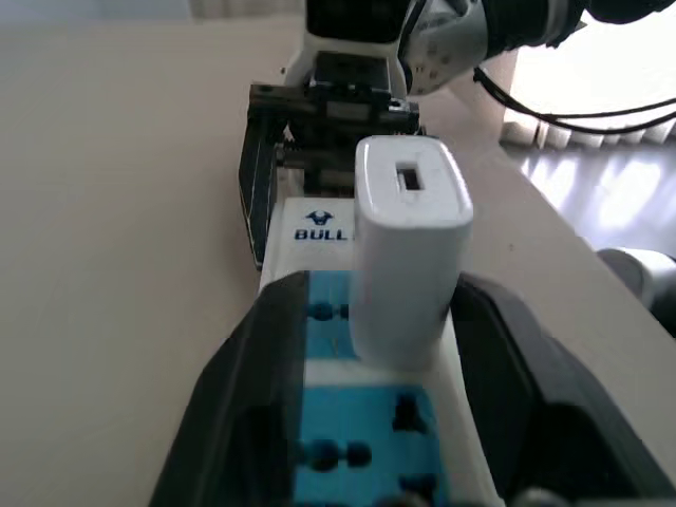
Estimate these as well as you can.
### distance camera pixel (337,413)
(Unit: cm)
9.8 cm

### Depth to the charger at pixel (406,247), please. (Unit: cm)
8.2 cm

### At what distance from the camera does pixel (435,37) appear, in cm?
24.5 cm

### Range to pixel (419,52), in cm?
24.7 cm

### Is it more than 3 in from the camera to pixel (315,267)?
yes

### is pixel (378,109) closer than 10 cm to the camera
no

